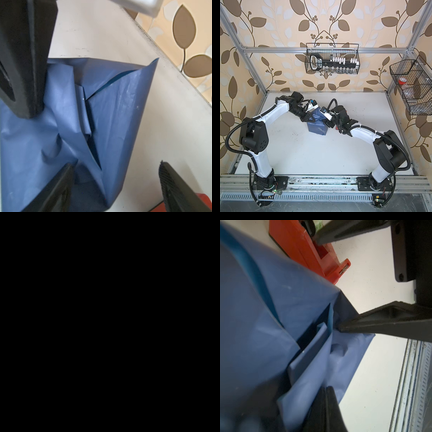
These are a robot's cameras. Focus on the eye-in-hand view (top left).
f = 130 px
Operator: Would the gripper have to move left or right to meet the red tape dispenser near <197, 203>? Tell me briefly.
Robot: The red tape dispenser near <197, 203> is positioned to the gripper's right.
